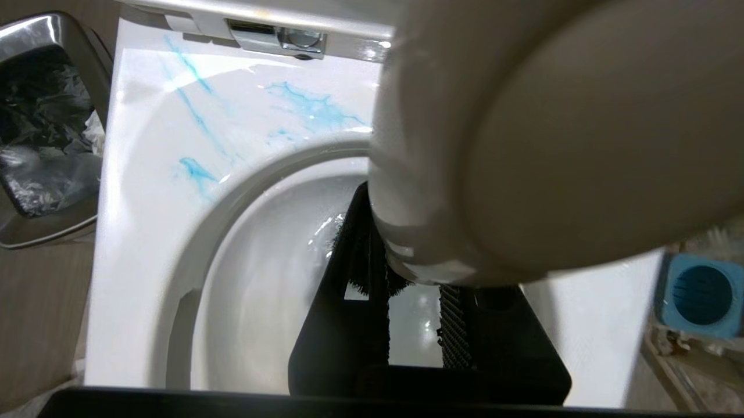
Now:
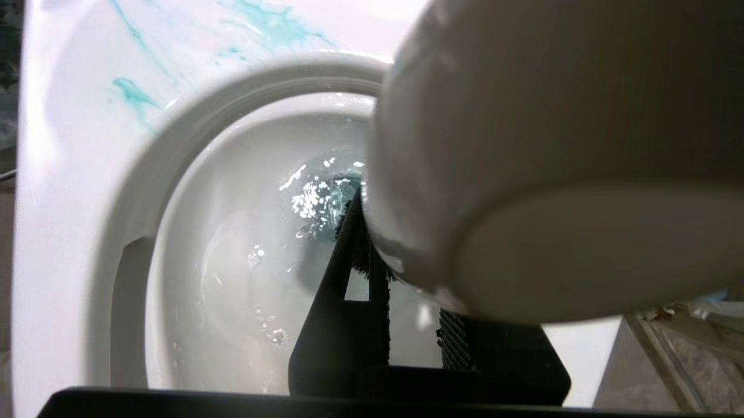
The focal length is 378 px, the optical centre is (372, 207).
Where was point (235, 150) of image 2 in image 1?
[273, 208]
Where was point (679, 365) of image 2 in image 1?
[699, 401]
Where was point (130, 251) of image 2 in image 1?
[183, 304]
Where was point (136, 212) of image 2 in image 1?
[191, 269]
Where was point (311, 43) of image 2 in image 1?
[348, 124]
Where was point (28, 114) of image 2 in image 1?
[108, 189]
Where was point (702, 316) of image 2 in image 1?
[717, 351]
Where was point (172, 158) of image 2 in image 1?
[223, 220]
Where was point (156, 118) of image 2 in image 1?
[214, 190]
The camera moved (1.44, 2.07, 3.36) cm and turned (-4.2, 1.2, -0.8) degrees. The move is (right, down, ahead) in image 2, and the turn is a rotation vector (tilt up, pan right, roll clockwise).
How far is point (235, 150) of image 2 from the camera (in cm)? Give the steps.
Same point in image 1: (273, 208)
Lens distortion: small
Corrected for the turn = (273, 208) rotated by (4.2, -1.2, 0.8) degrees = (264, 179)
Parallax in x = 264 - 235 = 29 px
Pixels from centre = 264 - 372 = -108 px
Depth = (focal length * move right - pixels from centre * move ahead) / parallax = (378 * 1.44 - (-108) * 3.36) / 29 = (544.32 - (-362.88)) / 29 = 907.2 / 29 = 31.3 cm
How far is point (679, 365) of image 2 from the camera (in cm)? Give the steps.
Same point in image 1: (699, 401)
Lens distortion: small
Corrected for the turn = (699, 401) rotated by (4.2, -1.2, 0.8) degrees = (672, 368)
Parallax in x = 672 - 679 = -7 px, too small to triangulate
Estimated depth ≈ 62.6 cm
